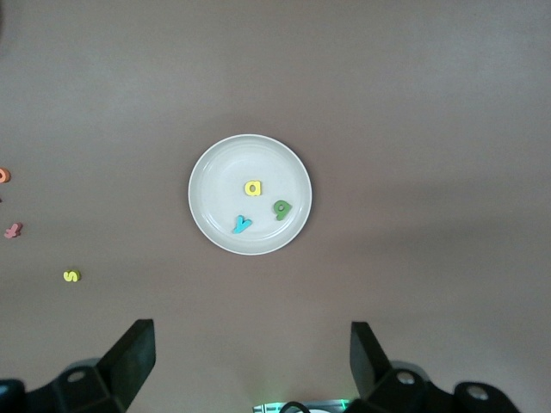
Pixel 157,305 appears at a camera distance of 24.4 in.
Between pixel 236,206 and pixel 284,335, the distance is 10.5 in.
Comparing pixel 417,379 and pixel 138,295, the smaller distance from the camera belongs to pixel 417,379.
